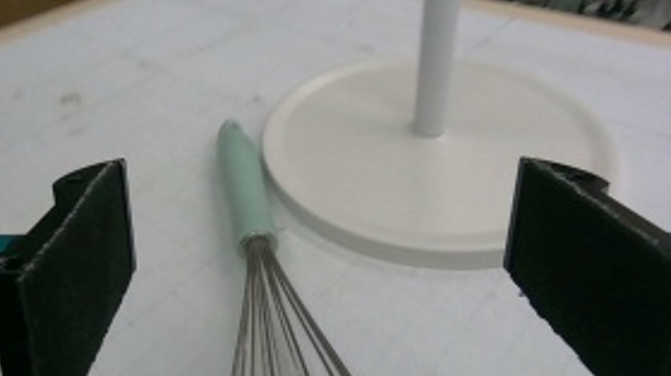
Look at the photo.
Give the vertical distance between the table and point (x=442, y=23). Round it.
3 inches
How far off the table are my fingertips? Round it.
5 inches
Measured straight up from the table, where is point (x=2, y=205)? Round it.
0 inches
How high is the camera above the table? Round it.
8 inches
